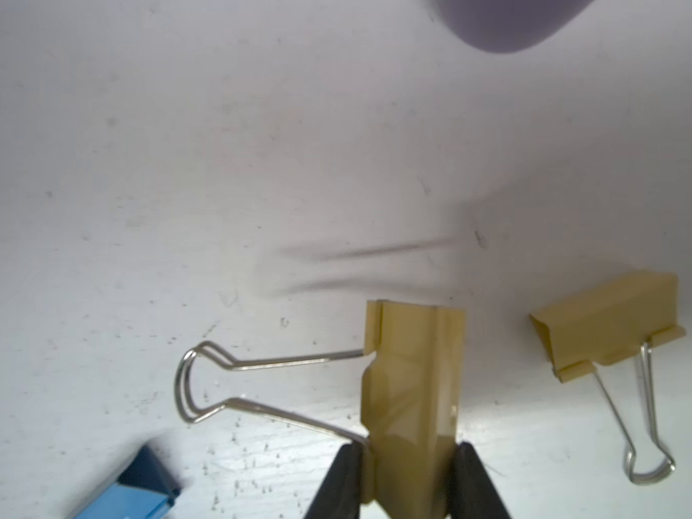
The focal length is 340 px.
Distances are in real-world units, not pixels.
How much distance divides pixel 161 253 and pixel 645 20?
0.227 m

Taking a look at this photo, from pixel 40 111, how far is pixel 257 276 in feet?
0.388

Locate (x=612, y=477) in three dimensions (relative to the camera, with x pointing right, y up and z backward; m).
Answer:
(0.112, -0.086, -0.126)

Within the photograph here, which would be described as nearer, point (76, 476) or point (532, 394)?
point (532, 394)

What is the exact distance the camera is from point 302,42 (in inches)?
6.05

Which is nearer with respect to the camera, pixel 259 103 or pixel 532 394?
pixel 532 394

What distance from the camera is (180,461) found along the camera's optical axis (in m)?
0.160

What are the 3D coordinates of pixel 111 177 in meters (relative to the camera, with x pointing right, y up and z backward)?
(-0.100, 0.033, -0.168)

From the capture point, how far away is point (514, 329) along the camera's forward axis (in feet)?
0.442

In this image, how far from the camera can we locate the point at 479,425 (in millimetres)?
137

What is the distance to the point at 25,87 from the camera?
17.7 centimetres

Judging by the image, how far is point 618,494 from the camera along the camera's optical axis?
0.125 m

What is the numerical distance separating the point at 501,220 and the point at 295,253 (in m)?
0.089

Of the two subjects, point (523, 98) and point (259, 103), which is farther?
point (259, 103)

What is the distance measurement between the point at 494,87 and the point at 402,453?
0.443 ft

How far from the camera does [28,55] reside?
17.7 centimetres

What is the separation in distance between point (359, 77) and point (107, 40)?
0.369 feet

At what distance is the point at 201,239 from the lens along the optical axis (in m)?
0.160

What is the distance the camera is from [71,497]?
16.9 centimetres

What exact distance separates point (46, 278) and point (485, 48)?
0.212 metres

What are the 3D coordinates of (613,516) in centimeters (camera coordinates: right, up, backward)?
(11.2, -10.1, -12.5)
